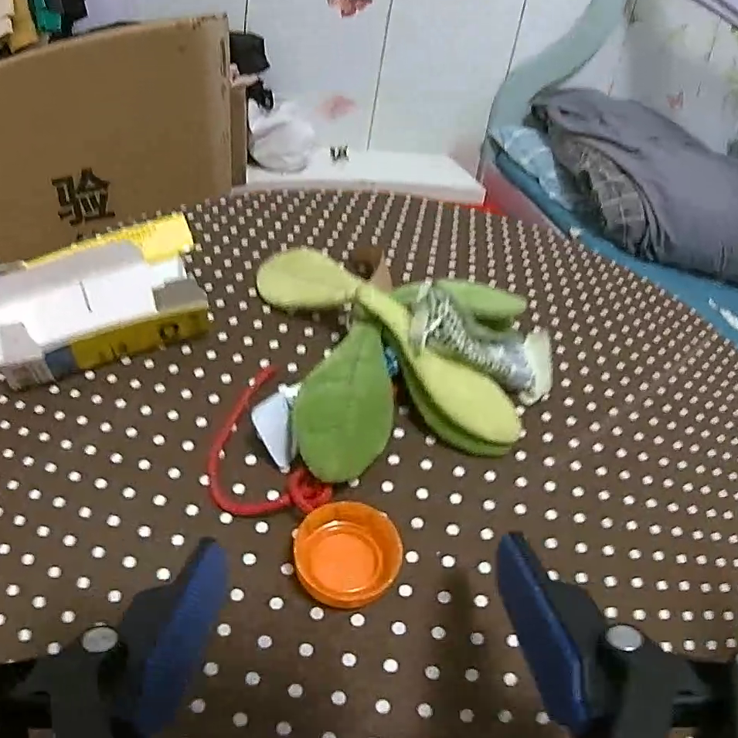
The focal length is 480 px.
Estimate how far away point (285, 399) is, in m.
0.163
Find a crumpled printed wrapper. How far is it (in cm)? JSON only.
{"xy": [480, 346], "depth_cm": 18.0}
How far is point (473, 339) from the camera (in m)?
0.179
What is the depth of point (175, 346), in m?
0.193
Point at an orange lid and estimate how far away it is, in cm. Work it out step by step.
Location: (348, 552)
Opposite edges: (292, 555), (403, 555)
Size in pixels = 403 - 292 = 111 px
True size ≈ 3.2 cm
Depth = focal length × true size / size in pixels = 480 × 3.2 / 111 = 13.8 cm
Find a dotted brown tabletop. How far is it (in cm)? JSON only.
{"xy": [665, 524], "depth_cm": 15.6}
